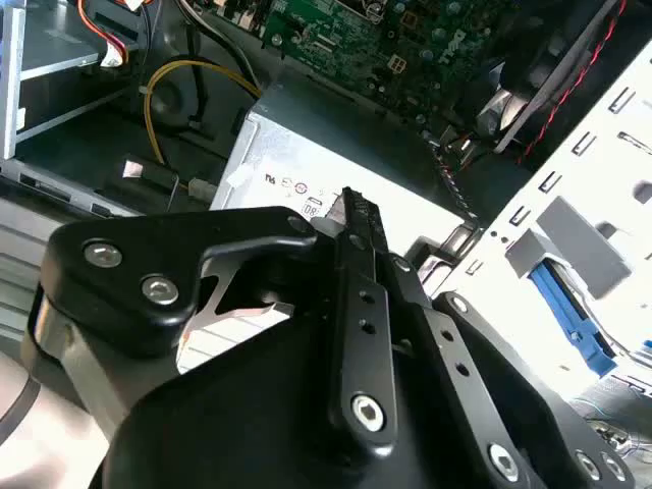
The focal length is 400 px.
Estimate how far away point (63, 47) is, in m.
0.244
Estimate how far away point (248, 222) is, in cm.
10.5
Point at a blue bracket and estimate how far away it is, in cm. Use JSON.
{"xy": [581, 330], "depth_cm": 30.4}
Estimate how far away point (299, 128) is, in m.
0.211
